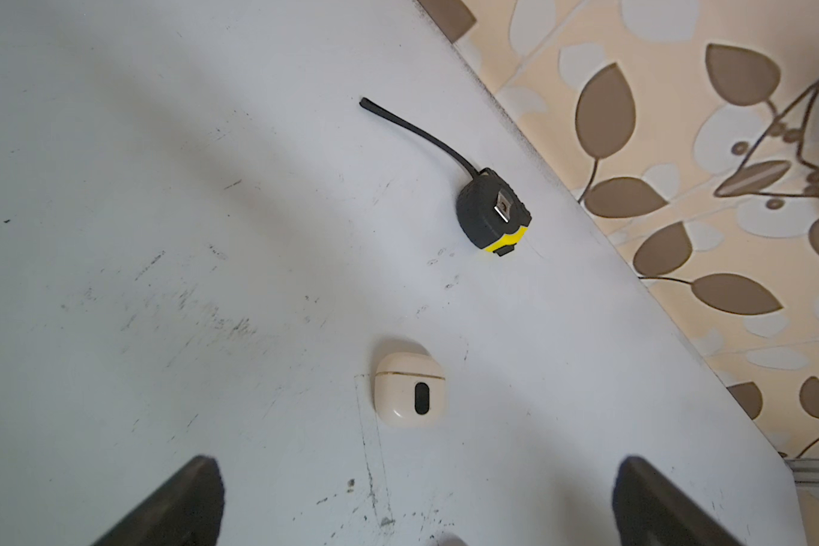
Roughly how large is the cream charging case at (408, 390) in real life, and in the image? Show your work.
Actual span: about 5.0 cm
Opposite edges: (373, 390), (445, 390)
Apparent span = 445 - 373 = 72 px
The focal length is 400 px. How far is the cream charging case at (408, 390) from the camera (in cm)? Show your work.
Depth = focal length * actual span / apparent span = 400 * 5.0 / 72 = 27.8 cm
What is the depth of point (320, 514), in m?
0.22
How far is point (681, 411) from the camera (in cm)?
53.0
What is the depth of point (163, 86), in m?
0.25
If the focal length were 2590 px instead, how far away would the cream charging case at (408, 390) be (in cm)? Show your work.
Depth = focal length * actual span / apparent span = 2590 * 5.0 / 72 = 179.9 cm
